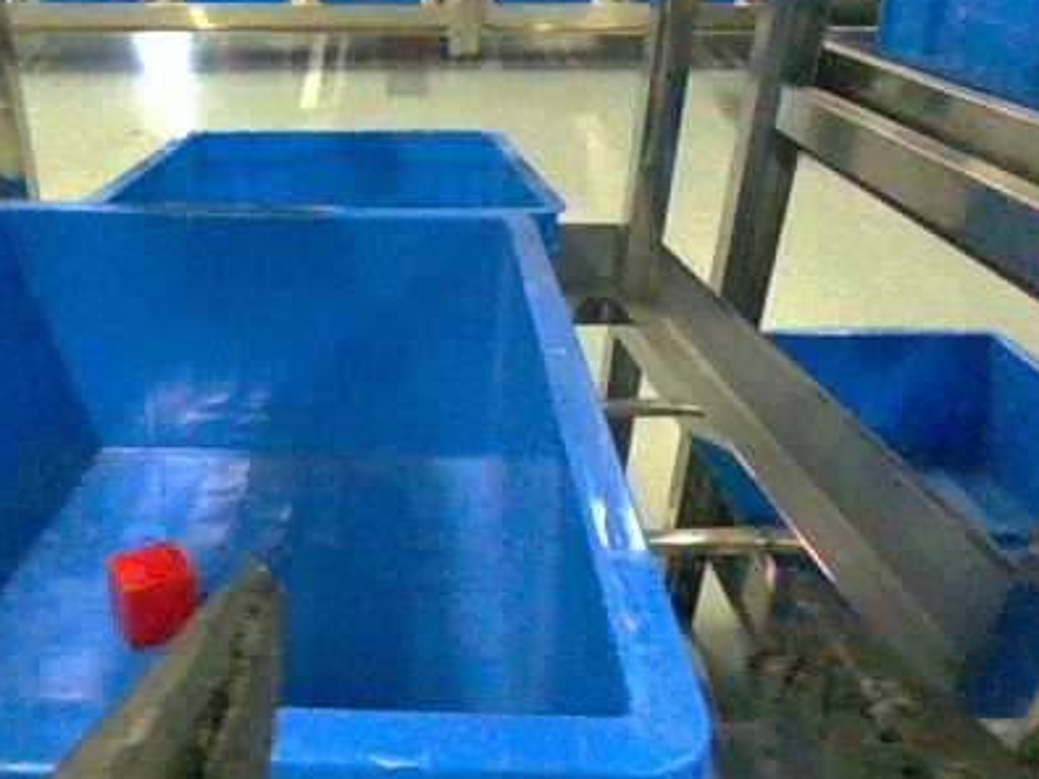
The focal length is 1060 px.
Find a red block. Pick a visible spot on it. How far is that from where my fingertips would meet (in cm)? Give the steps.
Where the fingertips would meet: pixel (515, 605), depth: about 10.1 cm
Red block: pixel (153, 596), depth: about 51.9 cm
Ahead = object depth - fingertip depth = 51.9 - 10.1 = 41.8 cm
Right of the fingertips: about -14.0 cm
Down from the fingertips: about 9.0 cm
Total distance = sqrt(ahead^2 + right^2 + down^2) = sqrt(41.8^2 + (-14.0)^2 + 9.0^2) = 45.0 cm
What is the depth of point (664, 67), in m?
0.996
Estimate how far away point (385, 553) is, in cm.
61.2
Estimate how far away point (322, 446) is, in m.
0.713
